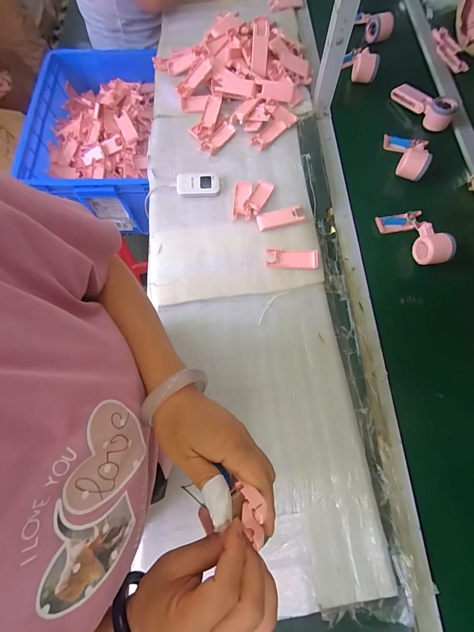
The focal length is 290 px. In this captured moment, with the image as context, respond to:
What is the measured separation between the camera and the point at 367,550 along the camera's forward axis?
436 millimetres

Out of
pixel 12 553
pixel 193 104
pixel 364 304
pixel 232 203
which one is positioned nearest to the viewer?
pixel 12 553

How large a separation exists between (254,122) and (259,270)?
1.325 ft

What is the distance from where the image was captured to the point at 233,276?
23.14 inches

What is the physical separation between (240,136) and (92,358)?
0.690m

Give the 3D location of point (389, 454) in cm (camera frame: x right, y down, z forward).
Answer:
(25.7, 23.2, 49.1)

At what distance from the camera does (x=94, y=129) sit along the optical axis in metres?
0.848

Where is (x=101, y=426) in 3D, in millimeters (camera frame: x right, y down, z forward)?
(-103, 84, 224)

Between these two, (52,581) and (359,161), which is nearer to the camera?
(52,581)

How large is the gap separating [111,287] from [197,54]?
0.779 m

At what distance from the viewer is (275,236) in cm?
61.4

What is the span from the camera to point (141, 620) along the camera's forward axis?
0.211m

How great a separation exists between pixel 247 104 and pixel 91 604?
927 mm

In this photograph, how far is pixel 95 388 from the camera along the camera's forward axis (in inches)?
8.88

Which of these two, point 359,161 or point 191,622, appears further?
point 359,161

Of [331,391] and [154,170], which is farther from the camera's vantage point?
[154,170]

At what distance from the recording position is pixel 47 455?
19.1cm

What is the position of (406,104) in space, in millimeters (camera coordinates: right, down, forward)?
(434, -541, 749)

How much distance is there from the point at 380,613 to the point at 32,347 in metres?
0.574

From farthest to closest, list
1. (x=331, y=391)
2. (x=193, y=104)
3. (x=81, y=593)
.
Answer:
(x=193, y=104) → (x=331, y=391) → (x=81, y=593)

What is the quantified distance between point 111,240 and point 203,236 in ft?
1.131

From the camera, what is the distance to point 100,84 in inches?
38.00

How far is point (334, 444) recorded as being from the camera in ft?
1.597
